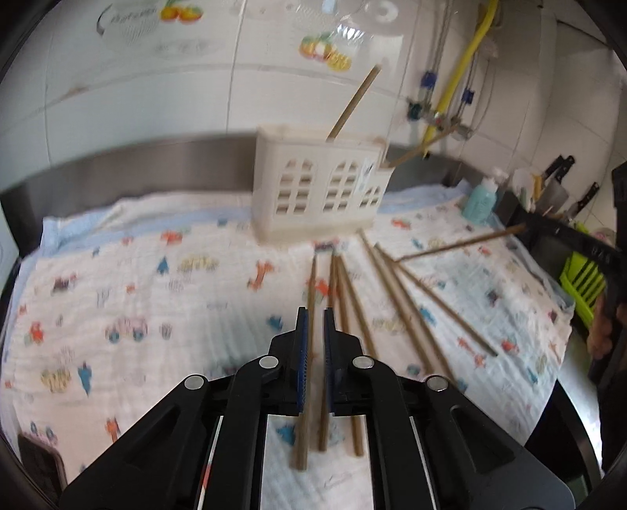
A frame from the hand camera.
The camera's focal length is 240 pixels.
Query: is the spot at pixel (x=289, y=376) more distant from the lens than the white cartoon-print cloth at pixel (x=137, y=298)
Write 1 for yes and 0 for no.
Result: 0
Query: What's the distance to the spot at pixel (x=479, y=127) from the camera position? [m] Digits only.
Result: 0.51
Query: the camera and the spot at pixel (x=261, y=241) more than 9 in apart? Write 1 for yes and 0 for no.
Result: 1
